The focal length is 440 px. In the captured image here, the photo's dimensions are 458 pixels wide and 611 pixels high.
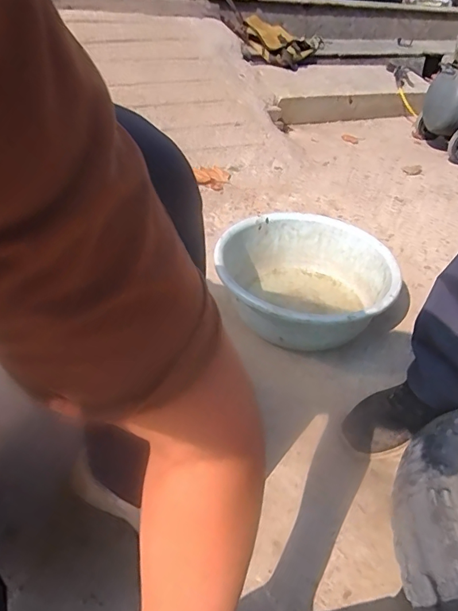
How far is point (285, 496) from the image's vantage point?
0.63 metres

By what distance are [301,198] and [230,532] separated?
1.22m

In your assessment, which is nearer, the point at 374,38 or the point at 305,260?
the point at 305,260

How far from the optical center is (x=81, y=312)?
188 millimetres

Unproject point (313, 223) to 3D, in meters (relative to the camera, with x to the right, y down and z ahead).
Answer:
(0.196, -0.188, 0.985)

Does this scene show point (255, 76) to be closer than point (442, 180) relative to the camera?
No

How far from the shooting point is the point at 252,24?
71.81 inches

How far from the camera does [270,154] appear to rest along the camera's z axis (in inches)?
58.78

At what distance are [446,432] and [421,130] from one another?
5.217ft

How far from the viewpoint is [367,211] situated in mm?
1302

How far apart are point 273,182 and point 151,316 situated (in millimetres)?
1292

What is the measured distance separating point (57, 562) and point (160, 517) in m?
0.39

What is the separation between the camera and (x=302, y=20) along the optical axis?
2105mm

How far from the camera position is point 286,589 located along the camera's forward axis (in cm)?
53.7

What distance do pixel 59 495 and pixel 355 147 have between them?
62.11 inches

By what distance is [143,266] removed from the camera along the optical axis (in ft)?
0.64

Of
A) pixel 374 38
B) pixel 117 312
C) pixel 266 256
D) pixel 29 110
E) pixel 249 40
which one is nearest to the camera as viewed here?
pixel 29 110

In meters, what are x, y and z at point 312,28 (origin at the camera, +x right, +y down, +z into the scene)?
(0.428, -1.386, 2.174)

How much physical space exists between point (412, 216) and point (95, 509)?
1.13 metres

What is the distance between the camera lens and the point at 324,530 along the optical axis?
581 millimetres

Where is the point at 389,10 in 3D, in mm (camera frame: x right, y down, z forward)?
(831, -1517, 2176)

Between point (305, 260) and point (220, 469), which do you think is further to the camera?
point (305, 260)

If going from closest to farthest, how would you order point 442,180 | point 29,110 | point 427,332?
point 29,110 → point 427,332 → point 442,180
